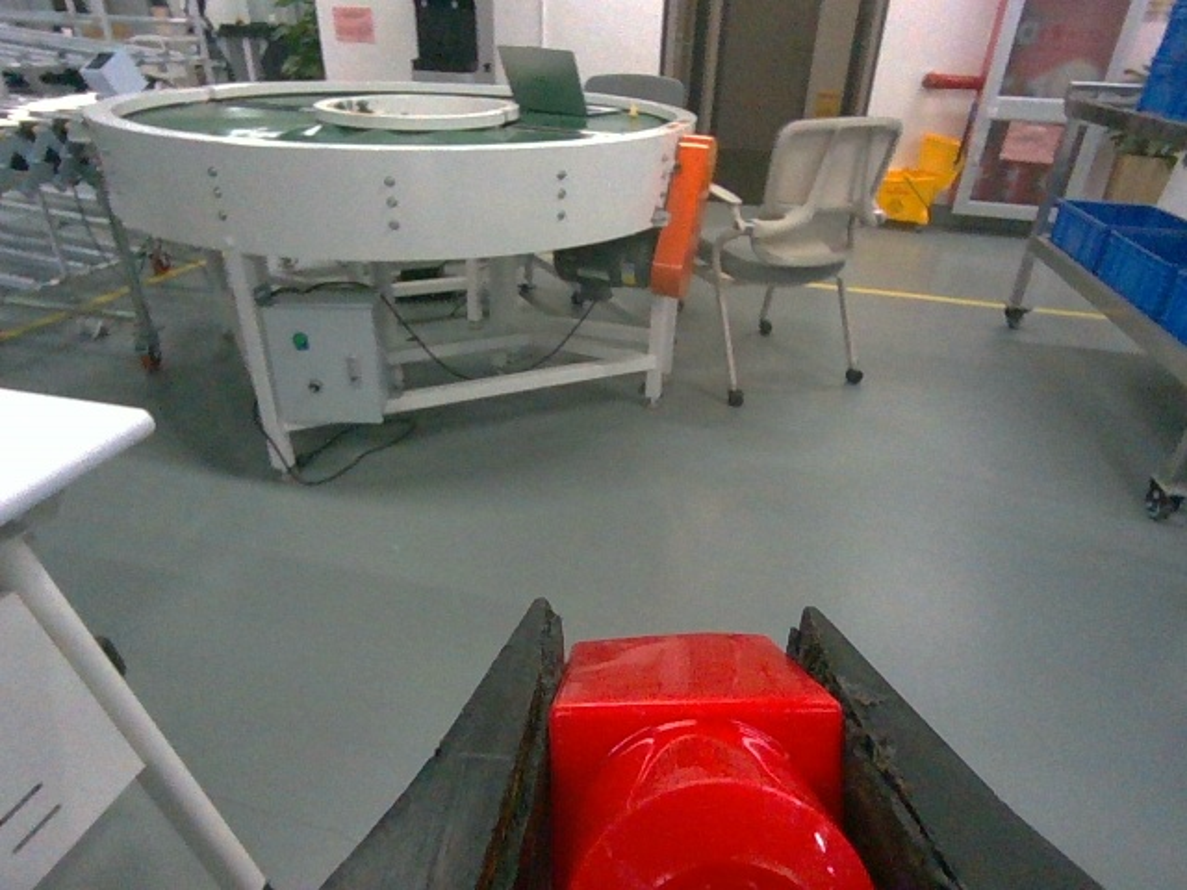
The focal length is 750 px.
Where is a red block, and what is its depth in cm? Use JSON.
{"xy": [694, 742], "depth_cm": 7.3}
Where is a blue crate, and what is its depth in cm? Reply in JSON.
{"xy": [1082, 230], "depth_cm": 263.2}
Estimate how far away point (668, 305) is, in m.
2.36
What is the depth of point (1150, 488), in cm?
194.8
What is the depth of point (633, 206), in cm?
187.1
